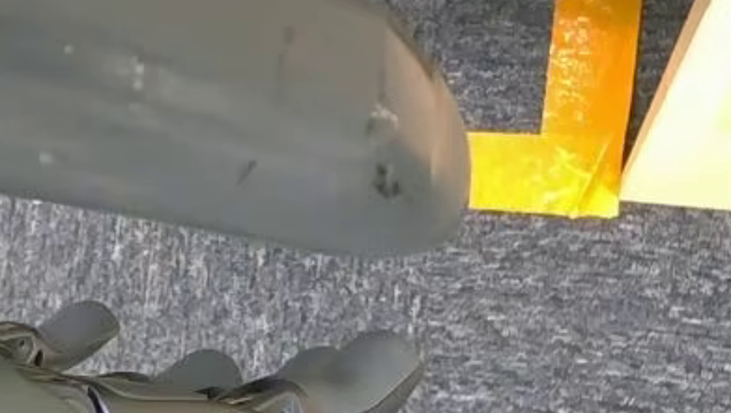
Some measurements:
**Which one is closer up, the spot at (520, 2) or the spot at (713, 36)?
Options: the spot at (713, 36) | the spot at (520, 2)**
the spot at (713, 36)

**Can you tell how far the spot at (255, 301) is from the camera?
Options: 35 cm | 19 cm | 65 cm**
65 cm

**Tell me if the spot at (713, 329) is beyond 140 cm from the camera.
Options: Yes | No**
No

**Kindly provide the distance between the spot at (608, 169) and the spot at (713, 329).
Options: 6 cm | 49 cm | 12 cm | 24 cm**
12 cm

